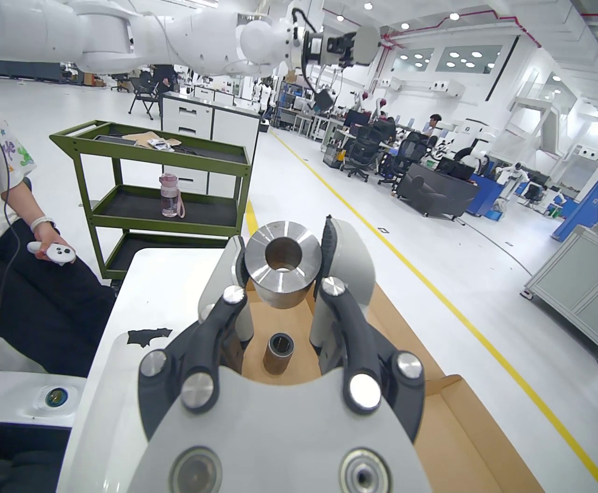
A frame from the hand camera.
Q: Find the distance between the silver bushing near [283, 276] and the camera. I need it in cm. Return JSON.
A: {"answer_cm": 11}
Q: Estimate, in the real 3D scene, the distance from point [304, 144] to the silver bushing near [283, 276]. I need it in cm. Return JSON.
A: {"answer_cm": 588}
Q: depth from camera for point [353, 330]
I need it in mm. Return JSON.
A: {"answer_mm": 73}
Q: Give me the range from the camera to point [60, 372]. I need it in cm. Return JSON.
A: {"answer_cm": 56}
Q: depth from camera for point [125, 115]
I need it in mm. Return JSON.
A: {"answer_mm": 3496}
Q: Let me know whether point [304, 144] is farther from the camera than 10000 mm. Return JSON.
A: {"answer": false}
